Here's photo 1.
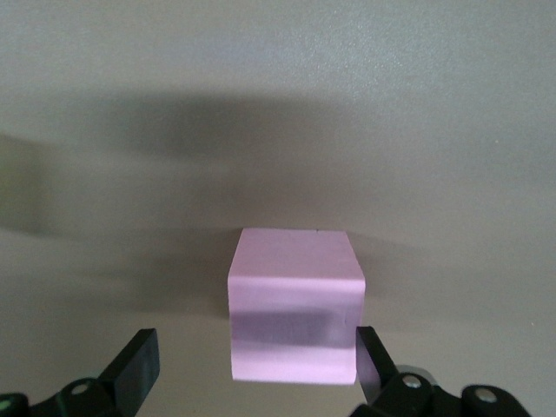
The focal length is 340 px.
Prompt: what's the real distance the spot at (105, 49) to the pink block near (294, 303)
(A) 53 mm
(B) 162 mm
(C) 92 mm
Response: B

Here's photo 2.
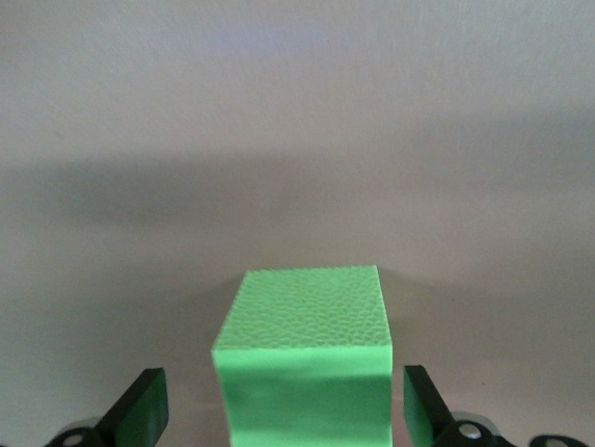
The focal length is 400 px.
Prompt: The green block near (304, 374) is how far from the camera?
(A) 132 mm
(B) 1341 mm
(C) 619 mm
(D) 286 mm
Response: A

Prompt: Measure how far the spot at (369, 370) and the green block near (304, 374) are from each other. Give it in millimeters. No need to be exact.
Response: 21 mm

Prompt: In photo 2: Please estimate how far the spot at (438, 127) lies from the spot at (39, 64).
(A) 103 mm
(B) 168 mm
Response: B

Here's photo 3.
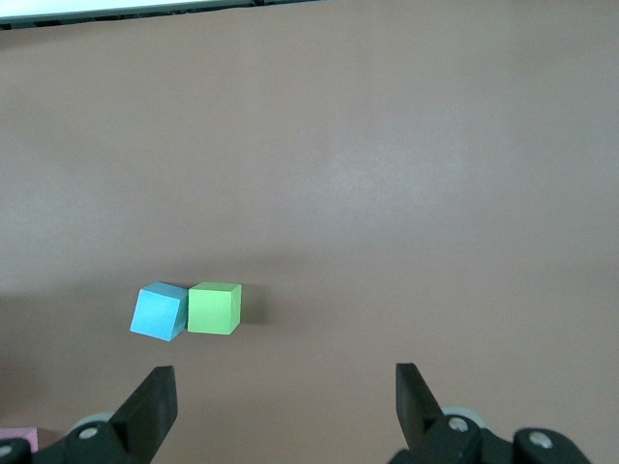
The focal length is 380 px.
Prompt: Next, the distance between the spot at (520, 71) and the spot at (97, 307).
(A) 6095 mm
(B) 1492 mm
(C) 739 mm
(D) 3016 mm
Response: C

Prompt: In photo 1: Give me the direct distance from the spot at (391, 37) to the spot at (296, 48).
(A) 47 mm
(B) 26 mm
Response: A

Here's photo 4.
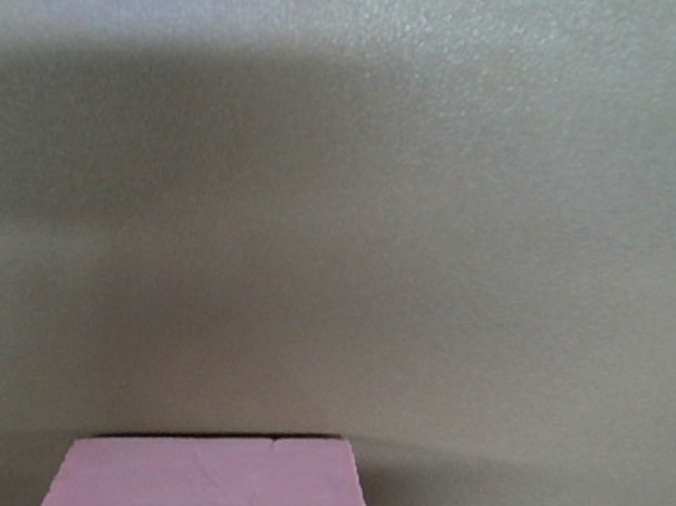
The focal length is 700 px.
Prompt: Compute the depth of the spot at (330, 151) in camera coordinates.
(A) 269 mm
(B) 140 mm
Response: B

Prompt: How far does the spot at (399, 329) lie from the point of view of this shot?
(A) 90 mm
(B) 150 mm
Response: B

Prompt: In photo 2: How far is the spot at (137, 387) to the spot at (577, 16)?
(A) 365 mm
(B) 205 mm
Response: B

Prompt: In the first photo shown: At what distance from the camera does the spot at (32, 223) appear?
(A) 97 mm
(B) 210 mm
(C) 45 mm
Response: B

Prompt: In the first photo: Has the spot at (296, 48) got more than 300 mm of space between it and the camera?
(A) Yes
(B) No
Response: B

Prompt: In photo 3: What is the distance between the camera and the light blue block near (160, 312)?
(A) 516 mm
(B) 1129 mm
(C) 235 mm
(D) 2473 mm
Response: A

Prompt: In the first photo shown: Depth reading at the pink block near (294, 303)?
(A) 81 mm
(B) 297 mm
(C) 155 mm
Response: C

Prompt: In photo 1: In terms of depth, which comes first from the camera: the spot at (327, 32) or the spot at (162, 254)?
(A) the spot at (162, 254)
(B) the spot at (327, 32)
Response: B

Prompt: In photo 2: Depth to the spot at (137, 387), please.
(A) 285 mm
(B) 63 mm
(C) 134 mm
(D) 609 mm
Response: C

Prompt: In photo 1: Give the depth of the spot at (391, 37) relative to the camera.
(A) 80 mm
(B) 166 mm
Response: B

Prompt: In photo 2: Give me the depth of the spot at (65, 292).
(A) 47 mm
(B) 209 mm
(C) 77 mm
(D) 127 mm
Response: B

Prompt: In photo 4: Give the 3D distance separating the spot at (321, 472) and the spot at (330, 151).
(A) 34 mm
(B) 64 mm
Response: B

